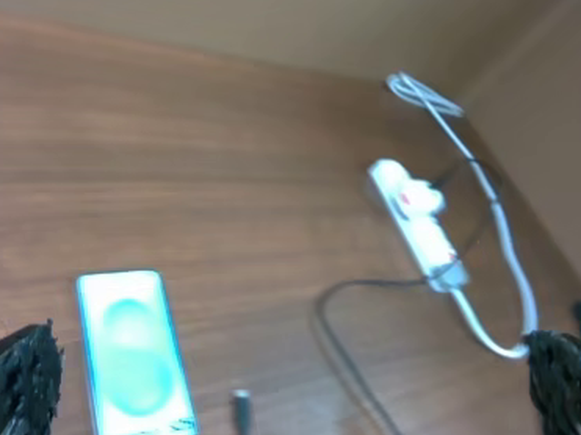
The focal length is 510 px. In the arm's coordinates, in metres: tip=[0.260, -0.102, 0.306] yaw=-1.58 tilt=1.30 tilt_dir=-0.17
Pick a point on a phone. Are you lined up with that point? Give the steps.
Phone: at (133, 360)
Spot straight below the gripper: below the picture
Error right in the picture ~ 0.035 m
Error up in the picture ~ 0.136 m
Picture right, in the arm's axes = (cos(yaw), sin(yaw)) = (cos(-1.58), sin(-1.58)) = (-0.009, -1.000)
Picture up, in the arm's axes = (-sin(yaw), cos(yaw)) = (1.000, -0.009)
Move = error right * picture right + error up * picture up = 0.035 * (-0.009, -1.000) + 0.136 * (1.000, -0.009) = (0.136, -0.036) m
Goal = tip + move = (0.260, -0.102) + (0.136, -0.036) = (0.396, -0.138) m
Length of the move = sqrt(0.136**2 + (-0.036)**2) = 0.141 m
Lined up (within 0.02 m)? 0.141 >= 0.02, so no
